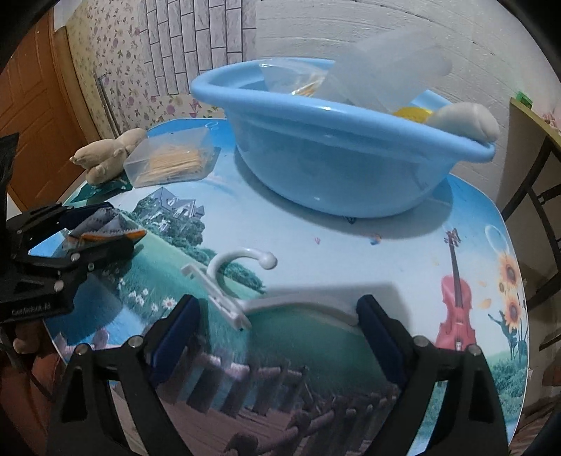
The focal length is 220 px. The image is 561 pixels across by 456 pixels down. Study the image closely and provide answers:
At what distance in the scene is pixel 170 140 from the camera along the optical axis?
197 mm

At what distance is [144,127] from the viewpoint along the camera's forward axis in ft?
3.342

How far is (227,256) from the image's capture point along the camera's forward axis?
0.457ft

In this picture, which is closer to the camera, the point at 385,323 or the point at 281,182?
the point at 385,323

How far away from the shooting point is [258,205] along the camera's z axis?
0.169 m

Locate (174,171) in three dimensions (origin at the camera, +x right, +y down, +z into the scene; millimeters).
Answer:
(-102, -64, 188)

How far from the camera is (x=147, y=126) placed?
1004 mm

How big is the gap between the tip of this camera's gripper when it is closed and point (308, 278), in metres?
0.020

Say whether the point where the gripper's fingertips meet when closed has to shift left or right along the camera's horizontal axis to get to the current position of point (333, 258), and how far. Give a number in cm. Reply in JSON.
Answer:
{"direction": "right", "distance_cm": 3.6}

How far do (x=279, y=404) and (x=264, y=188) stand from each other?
160mm

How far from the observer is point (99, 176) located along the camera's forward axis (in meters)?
0.158

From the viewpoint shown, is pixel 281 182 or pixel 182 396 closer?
pixel 182 396

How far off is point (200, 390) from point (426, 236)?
19.5cm

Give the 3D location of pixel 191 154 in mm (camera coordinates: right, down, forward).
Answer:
(-88, -83, 194)

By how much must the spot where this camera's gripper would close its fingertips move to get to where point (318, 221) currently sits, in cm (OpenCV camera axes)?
(2.9, -4.8, 2.9)

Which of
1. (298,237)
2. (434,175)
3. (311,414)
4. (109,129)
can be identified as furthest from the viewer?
(109,129)

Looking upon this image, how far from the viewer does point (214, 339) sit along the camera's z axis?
0.345 ft

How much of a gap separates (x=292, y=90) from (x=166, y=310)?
7.69 inches

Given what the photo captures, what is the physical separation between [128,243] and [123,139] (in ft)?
0.509

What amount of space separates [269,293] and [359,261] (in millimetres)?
63

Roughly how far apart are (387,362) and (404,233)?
4.46 inches

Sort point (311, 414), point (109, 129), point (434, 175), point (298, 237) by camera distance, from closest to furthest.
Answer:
point (311, 414) → point (434, 175) → point (298, 237) → point (109, 129)

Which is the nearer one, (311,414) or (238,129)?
(311,414)

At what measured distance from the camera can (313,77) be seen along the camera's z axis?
0.146 meters

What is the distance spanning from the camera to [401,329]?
0.075 metres

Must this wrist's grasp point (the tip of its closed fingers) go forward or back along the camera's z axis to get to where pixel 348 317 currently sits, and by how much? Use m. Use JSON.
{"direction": "back", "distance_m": 0.019}

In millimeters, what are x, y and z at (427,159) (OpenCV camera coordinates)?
(75, -39, 84)
